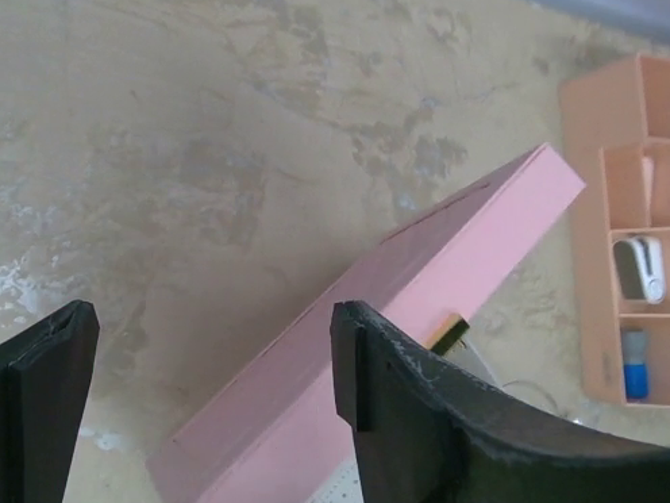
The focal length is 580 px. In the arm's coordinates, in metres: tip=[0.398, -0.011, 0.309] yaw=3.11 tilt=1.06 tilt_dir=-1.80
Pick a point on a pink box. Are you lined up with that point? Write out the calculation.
Pink box: at (241, 469)
Spot straight below the gripper: (98, 324)
Gap right in the picture ~ 0.026 m
Gap up in the picture ~ -0.050 m
Picture right, in the arm's axes = (cos(yaw), sin(yaw)) = (cos(3.11), sin(3.11)) = (-1.000, 0.032)
Picture up, in the arm's axes = (-sin(yaw), cos(yaw)) = (-0.032, -1.000)
Move = gap right * picture right + gap up * picture up = 0.026 * (-1.000, 0.032) + (-0.050) * (-0.032, -1.000) = (-0.024, 0.051) m
New position = tip + move = (0.398, -0.011) + (-0.024, 0.051) = (0.374, 0.040) m
Length of the move = sqrt((-0.024)**2 + 0.051**2) = 0.056 m
Lined up (within 0.02 m)? 0.056 >= 0.02, so no
